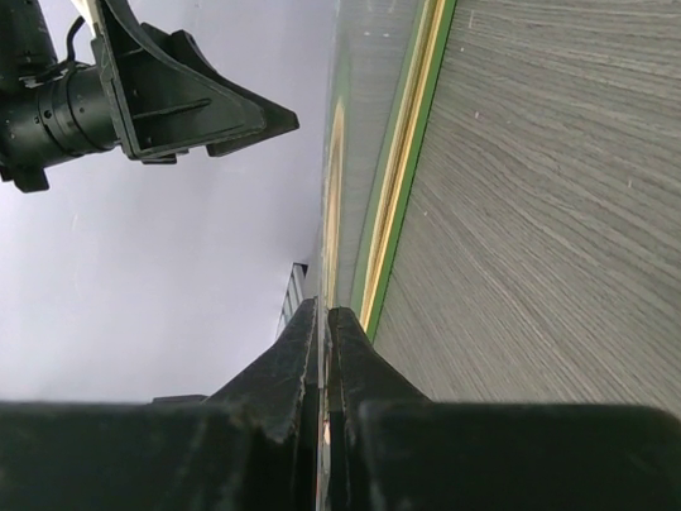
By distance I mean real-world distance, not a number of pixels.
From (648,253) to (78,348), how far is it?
74.9cm

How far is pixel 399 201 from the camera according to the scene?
14.99 inches

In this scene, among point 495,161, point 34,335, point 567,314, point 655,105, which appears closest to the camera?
point 655,105

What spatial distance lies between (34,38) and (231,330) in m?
0.477

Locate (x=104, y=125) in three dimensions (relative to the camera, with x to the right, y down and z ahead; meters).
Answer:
(-0.164, -0.090, 0.377)

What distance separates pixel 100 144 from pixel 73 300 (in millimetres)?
399

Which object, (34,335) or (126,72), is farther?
(34,335)

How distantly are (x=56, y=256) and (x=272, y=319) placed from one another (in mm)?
294

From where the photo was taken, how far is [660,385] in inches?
6.38

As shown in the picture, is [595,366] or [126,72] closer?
[595,366]

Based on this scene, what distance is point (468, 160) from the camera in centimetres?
30.3

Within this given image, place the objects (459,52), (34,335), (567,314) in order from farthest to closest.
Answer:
1. (34,335)
2. (459,52)
3. (567,314)

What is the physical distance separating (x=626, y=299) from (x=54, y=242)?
67.1cm

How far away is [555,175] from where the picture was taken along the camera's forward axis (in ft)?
0.743

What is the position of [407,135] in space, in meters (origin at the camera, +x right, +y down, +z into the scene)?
(0.046, -0.083, 0.379)

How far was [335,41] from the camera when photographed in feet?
1.941

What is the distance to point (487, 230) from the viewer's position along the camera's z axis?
27.2 cm

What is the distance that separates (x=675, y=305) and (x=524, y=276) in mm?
77

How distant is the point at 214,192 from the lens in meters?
0.679

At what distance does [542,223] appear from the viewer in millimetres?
229

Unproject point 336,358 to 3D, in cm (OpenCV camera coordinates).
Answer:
(-0.1, 1.9, 10.3)

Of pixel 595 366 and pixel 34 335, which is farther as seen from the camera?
pixel 34 335

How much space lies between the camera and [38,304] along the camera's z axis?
71.2 cm
